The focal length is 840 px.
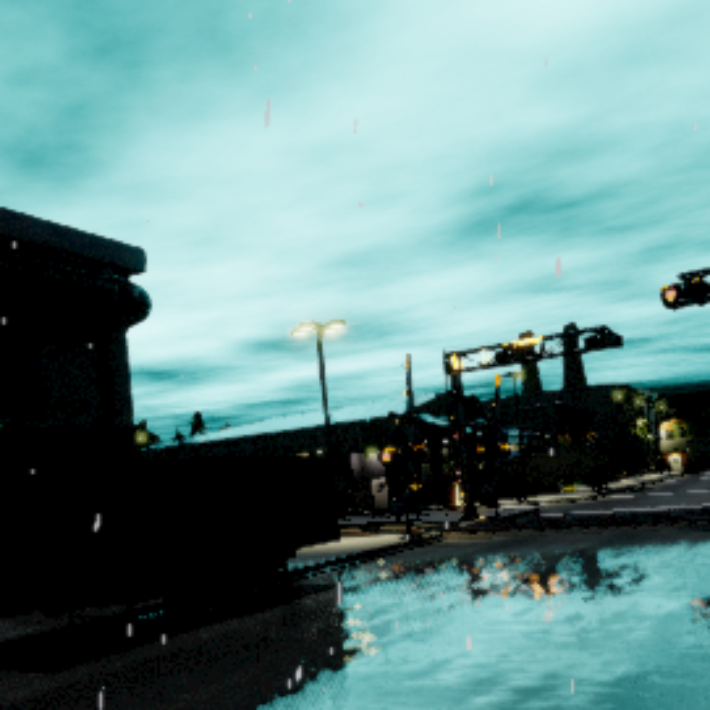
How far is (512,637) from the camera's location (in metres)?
13.9

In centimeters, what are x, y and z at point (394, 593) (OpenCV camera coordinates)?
(86, 591, 2027)

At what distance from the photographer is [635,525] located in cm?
3419

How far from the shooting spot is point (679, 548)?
26111 millimetres

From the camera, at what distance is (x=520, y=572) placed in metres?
22.9

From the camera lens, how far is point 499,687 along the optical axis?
1065cm

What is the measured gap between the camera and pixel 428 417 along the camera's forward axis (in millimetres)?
74779

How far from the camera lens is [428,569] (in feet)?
82.2

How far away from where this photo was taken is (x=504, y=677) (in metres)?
11.2

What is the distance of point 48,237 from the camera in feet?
76.1
